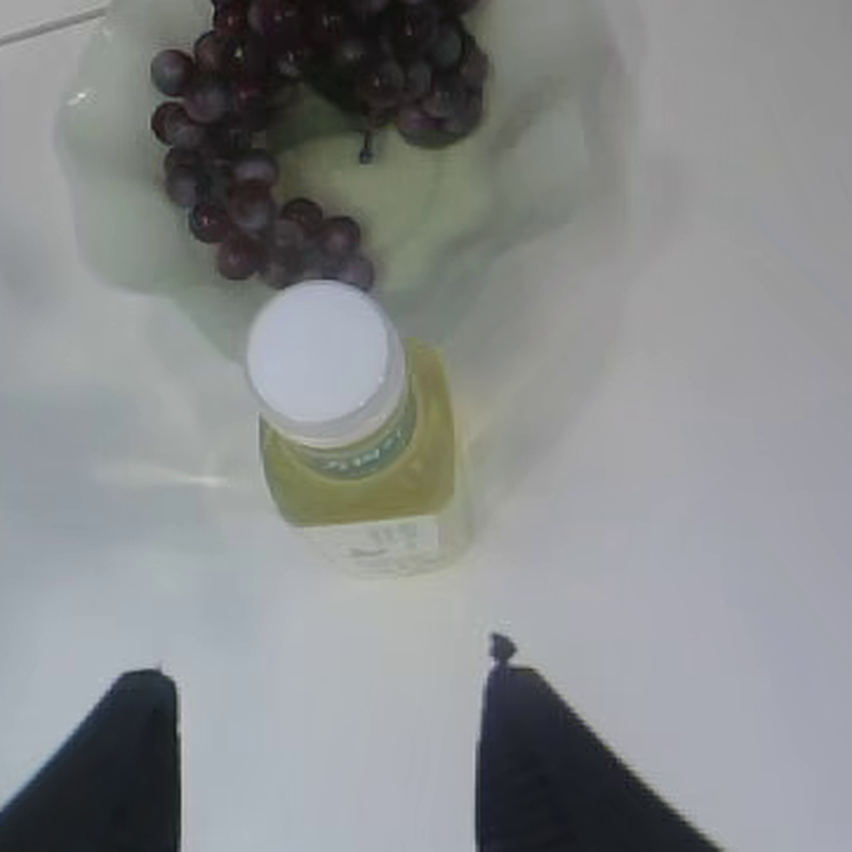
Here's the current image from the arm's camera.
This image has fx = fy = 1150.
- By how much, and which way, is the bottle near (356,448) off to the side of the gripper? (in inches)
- From here, 0.4 in to the right.
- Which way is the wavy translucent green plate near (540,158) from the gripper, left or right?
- right
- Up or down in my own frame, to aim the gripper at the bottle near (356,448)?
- Move down.
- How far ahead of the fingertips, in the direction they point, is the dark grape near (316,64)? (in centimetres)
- 39.9 cm along the approach axis.
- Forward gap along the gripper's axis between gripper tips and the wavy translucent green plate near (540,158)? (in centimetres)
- It's 38.1 cm.
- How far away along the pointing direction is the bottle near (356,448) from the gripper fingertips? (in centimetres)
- Still 18.8 cm.
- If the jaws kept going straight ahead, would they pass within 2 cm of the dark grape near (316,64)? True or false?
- False
